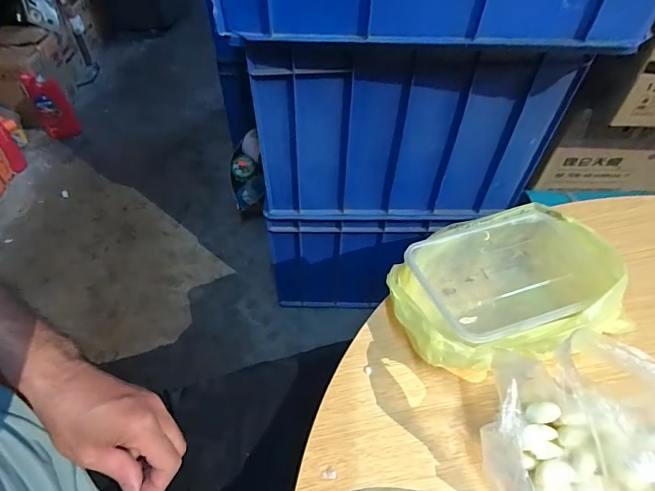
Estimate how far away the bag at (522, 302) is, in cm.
40.0
